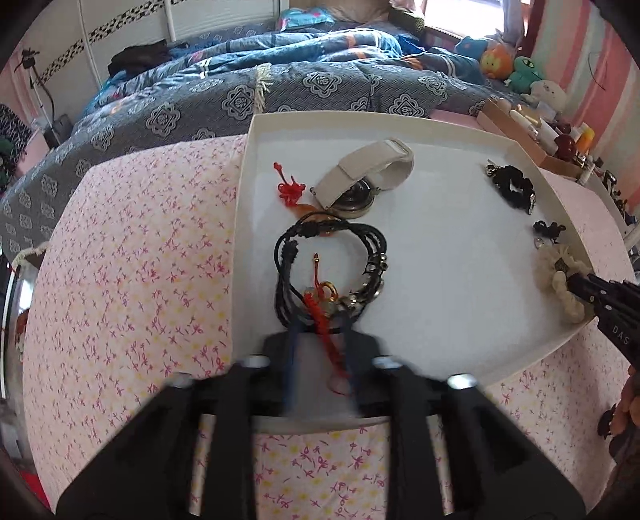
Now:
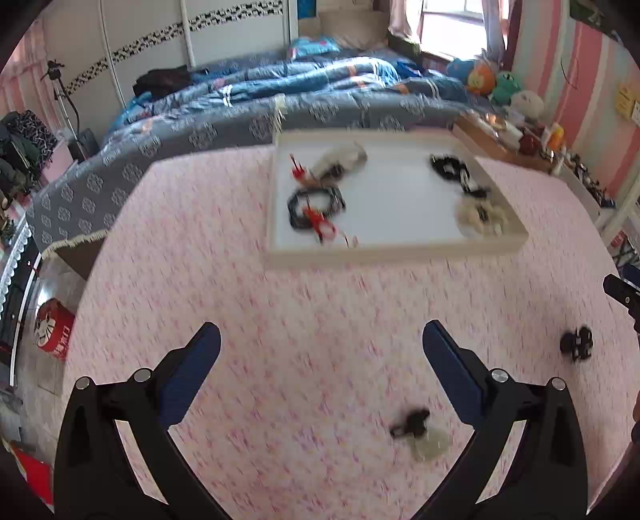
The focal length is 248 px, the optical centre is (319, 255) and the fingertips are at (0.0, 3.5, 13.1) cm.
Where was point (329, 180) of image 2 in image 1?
[348, 207]
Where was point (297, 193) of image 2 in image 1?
[291, 232]
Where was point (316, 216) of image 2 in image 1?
[328, 324]
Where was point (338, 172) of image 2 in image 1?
[363, 190]
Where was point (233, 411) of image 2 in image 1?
out of view
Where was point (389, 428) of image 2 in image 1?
out of view
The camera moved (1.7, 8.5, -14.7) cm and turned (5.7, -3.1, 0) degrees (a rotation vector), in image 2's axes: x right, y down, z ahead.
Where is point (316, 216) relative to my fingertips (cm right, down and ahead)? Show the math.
Same point in image 1: (328, 324)
Lens distortion: small
With the camera's turn undone = (328, 324) rotated by (-5.7, 3.1, 0) degrees = (342, 352)
Shift in y = 352 − 216 = 136 px
Pixels from centre = 352 − 255 = 97 px
Depth = (focal length × move down − pixels from centre × move ahead) / shift = (248 × 8.5 − 97 × (-14.7)) / 136 = (2108 − (-1425.9)) / 136 = 3533.9 / 136 = 26.0 cm
Right of the camera = (x − centre x) × depth / focal length = (316 − 319) × 26.0 / 248 = -0.3 cm
Down from the camera = (y − centre y) × depth / focal length = (216 − 255) × 26.0 / 248 = -4.1 cm
From the fingertips = (right, down, depth) − fingertips = (-0.3, -4.1, 26.0) − (0.0, 3.5, 13.1) = (-0.3, -7.6, 12.9) cm
Would closing now pinch that exact spot? no
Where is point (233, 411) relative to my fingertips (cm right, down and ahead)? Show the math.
Same point in image 1: out of view, so can't triangulate
Depth by eye ≈ 16.8 cm
Right of the camera ≈ -7.1 cm
Down from the camera ≈ 13.0 cm
From the fingertips = (right, down, depth) − fingertips = (-7.1, 13.0, 16.8) − (0.0, 3.5, 13.1) = (-7.1, 9.5, 3.7) cm
Would closing now pinch that exact spot? no
